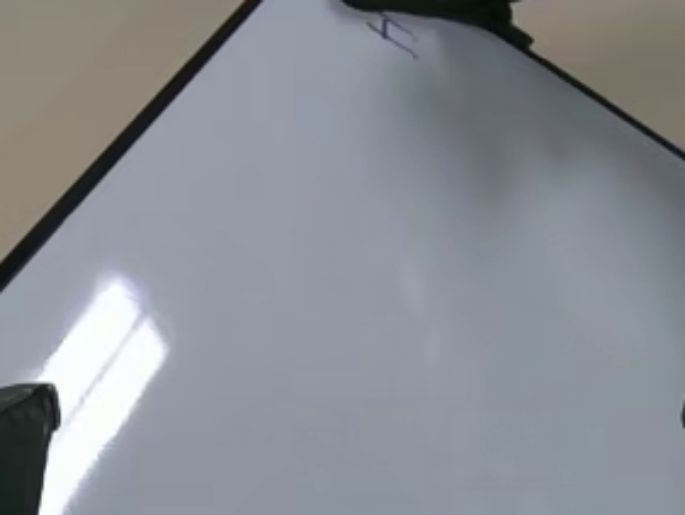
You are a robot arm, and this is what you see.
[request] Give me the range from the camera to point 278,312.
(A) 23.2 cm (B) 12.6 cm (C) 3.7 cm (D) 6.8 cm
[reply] (A) 23.2 cm
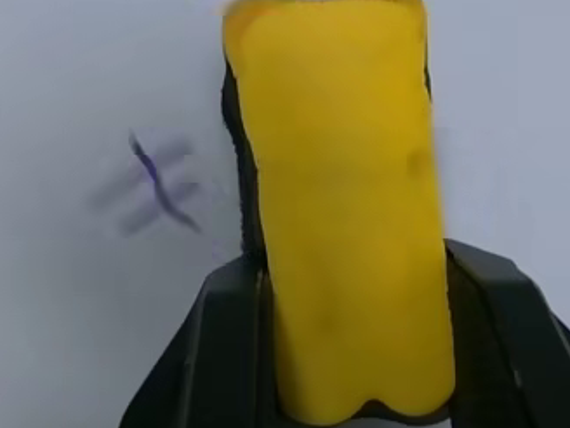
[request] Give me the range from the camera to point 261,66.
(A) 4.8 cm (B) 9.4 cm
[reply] (B) 9.4 cm
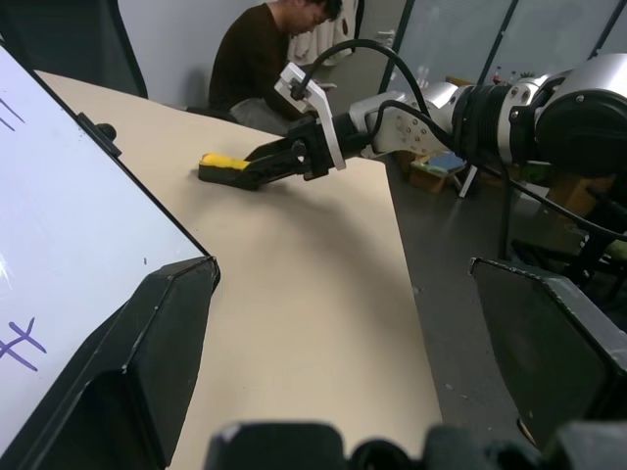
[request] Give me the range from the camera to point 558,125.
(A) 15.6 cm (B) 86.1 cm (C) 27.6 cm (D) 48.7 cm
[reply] (C) 27.6 cm
